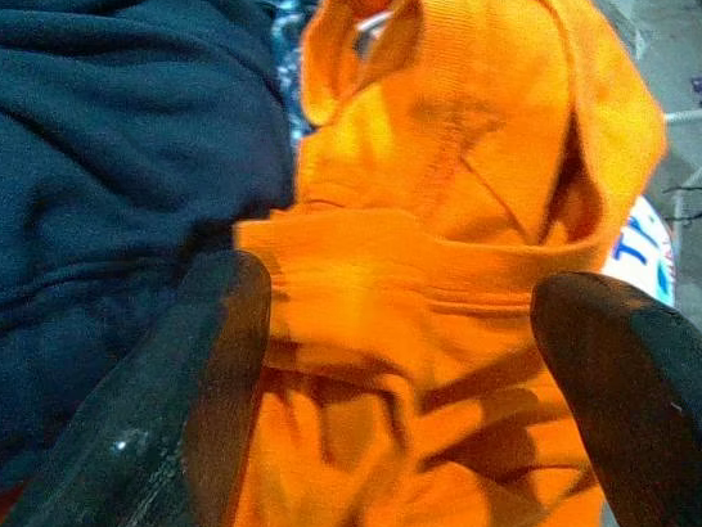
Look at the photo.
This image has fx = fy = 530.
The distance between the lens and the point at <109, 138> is 12.5 cm.
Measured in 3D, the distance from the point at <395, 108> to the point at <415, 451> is 8.6 cm.
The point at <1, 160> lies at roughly 11.2 cm from the camera.
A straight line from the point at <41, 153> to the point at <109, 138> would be 1.5 cm long.
